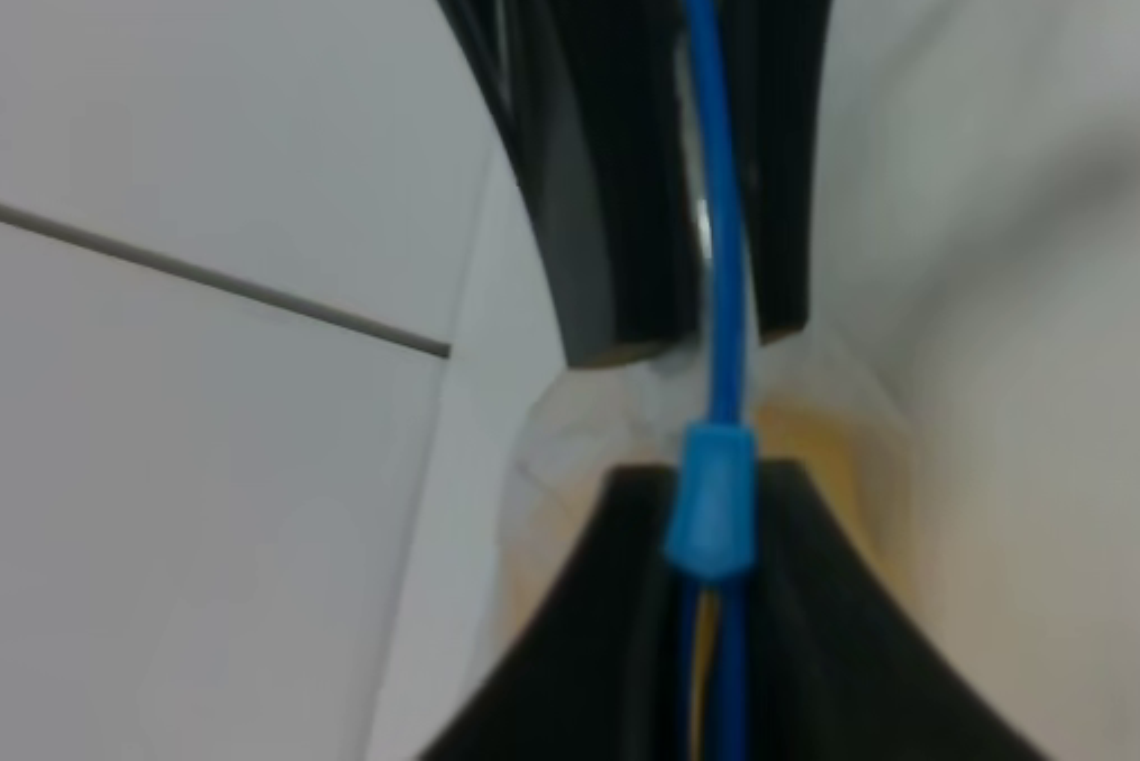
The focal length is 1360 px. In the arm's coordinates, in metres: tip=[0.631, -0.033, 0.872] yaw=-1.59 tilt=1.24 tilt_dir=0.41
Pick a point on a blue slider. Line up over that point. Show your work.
Blue slider: pixel (710, 508)
Going straight down, the gripper lands: right of the image
Offset right in the image ≈ 0.016 m (measured parallel to the ground, though from here the point appears left of the landing spot)
Offset up in the image ≈ -0.004 m
Image right, in the arm's axes = (cos(yaw), sin(yaw)) = (cos(-1.59), sin(-1.59)) = (-0.019, -1.000)
Image up, in the arm's axes = (-sin(yaw), cos(yaw)) = (1.000, -0.019)
Move = offset right × image right + offset up × image up = 0.016 × (-0.019, -1.000) + (-0.004) × (1.000, -0.019) = (-0.004, -0.016) m
Target = tip + move = (0.631, -0.033) + (-0.004, -0.016) = (0.627, -0.049) m
Distance to move = √((-0.004)² + (-0.016)²) = 0.016 m
Lined up before the move (within 0.02 m)? 0.016 < 0.02, so yes
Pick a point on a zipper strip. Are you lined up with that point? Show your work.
Zipper strip: pixel (719, 218)
Going straight down, the gripper lands: right of the image
Offset right in the image ≈ 0.021 m (measured parallel to the ground, though from here the point appears left of the landing spot)
Offset up in the image ≈ 0.019 m
Image right, in the arm's axes = (cos(yaw), sin(yaw)) = (cos(-1.59), sin(-1.59)) = (-0.019, -1.000)
Image up, in the arm's axes = (-sin(yaw), cos(yaw)) = (1.000, -0.019)
Move = offset right × image right + offset up × image up = 0.021 × (-0.019, -1.000) + 0.019 × (1.000, -0.019) = (0.019, -0.021) m
Target = tip + move = (0.631, -0.033) + (0.019, -0.021) = (0.650, -0.054) m
Distance to move = √(0.019² + (-0.021)²) = 0.028 m
Lined up (within 0.02 m)? 0.028 ≥ 0.02, so no
